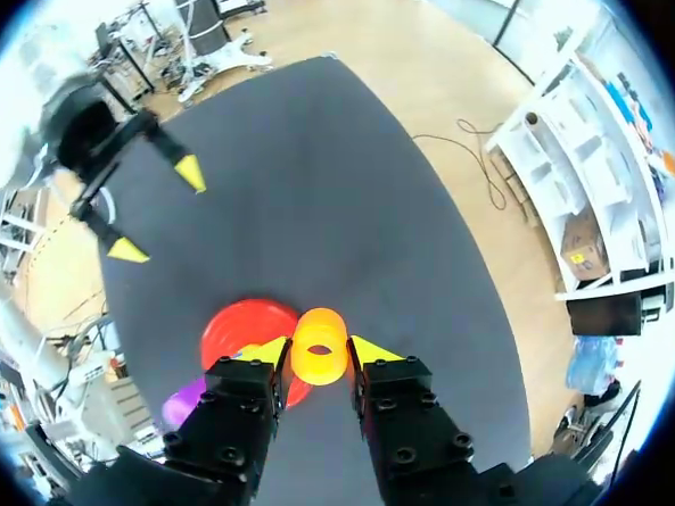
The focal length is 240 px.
[request] How far is the surface at (x=518, y=239) from me, looking through this camera, in centimetres?
[reply] In camera coordinates, the surface at (x=518, y=239) has a depth of 112.5 cm.
[request] Which is farther out, the surface at (x=533, y=259) or the surface at (x=159, y=341)?
[reply] Seen from the camera, of the surface at (x=533, y=259) and the surface at (x=159, y=341) the further one is the surface at (x=533, y=259).
[request] Say the depth of the surface at (x=225, y=61). Measure in centimetres.
[reply] The estimated depth of the surface at (x=225, y=61) from the camera is 120.4 cm.
[request] What's the depth of the surface at (x=532, y=300) in this frame, in centimetres?
[reply] From the lens, the surface at (x=532, y=300) is about 106.2 cm away.
